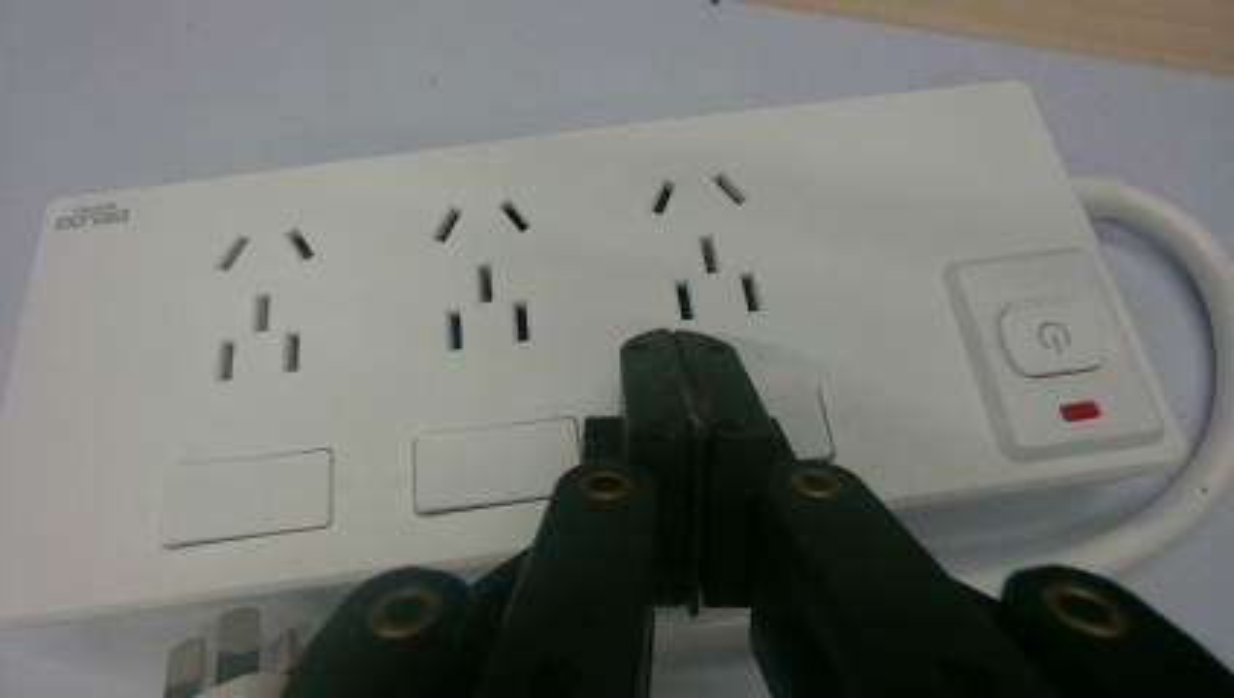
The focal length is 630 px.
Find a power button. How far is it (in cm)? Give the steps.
Pixel: (1052, 330)
Opposite edges: (1005, 347), (1100, 331)
Size in pixels = √((1100 - 1005)² + (347 - 331)²) = 96 px
True size ≈ 1.8 cm
Depth = focal length × true size / size in pixels = 630 × 1.8 / 96 = 11.8 cm
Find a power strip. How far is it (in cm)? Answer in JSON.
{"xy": [315, 367], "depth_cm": 11.9}
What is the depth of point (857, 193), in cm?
12.9
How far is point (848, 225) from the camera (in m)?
0.126
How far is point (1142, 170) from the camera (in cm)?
15.9
